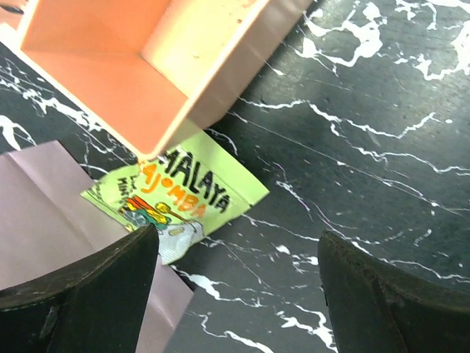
distance left right from fingers to the green packet at pixel (x=195, y=189) (inches)?
1.0 inches to the left
How far off are the gripper fingertips from the paper bag at pixel (x=40, y=227) (inches)?
4.4 inches
Looking down the gripper's axis, how far ahead of the tips is the green packet at pixel (x=195, y=189) (inches)?
2.0 inches
